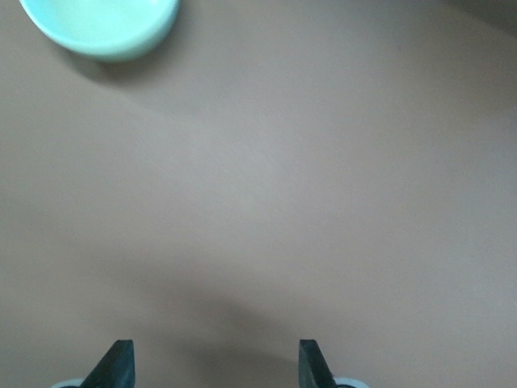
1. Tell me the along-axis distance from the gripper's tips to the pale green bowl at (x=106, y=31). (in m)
Around 0.183m
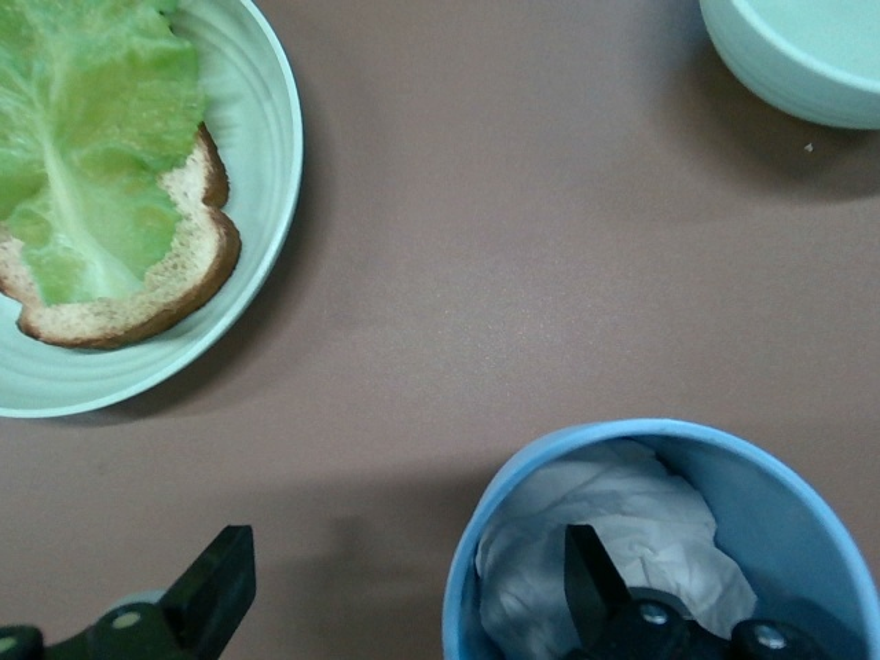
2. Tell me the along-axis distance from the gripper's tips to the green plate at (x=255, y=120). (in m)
Around 0.074m
